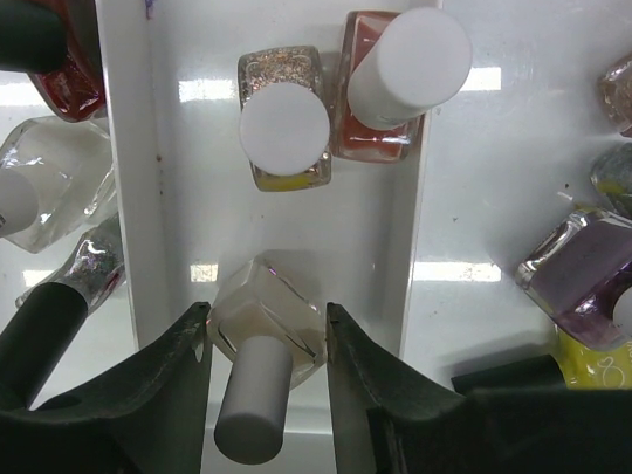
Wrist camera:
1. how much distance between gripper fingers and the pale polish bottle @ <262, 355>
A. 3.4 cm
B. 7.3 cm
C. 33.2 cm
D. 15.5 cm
A. 3.4 cm
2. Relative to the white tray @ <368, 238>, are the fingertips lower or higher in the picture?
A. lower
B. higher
A. lower
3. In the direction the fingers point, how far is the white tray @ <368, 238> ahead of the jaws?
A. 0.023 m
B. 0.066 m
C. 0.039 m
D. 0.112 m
A. 0.023 m
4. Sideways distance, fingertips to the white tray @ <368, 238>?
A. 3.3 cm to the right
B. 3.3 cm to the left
A. 3.3 cm to the right
